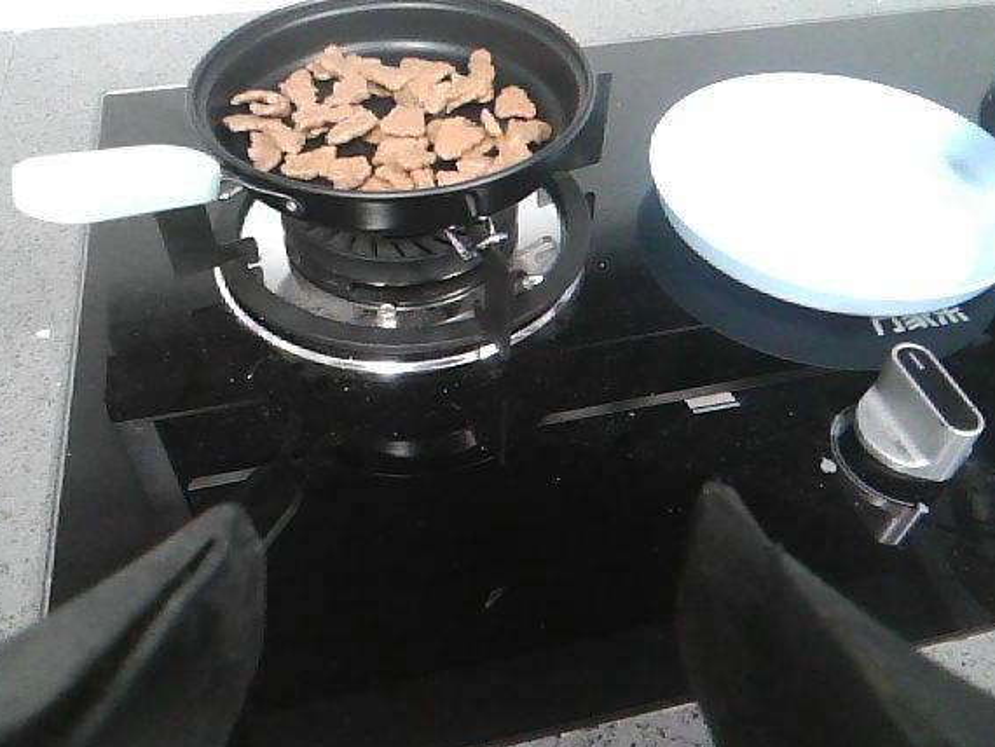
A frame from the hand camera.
<question>length the pale handle at pixel (81, 187) please
Use a full sentence.</question>
<answer>A ruler laid along the pale handle at pixel (81, 187) would read about 6.3 cm.</answer>
